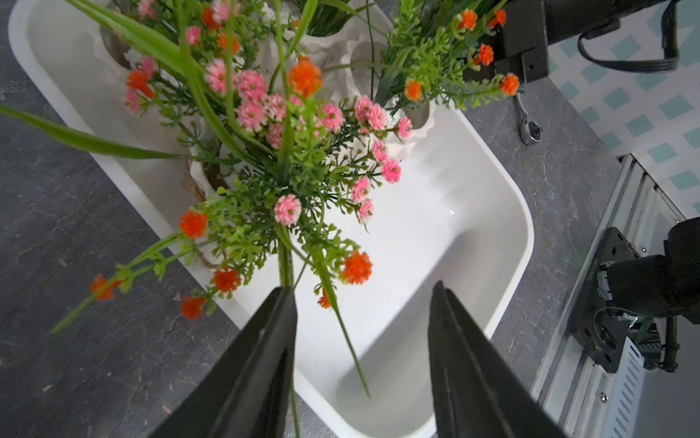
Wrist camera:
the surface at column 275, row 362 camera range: 0.08 m
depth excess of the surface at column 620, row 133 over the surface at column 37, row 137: 0.30 m
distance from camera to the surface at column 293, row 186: 0.13 m
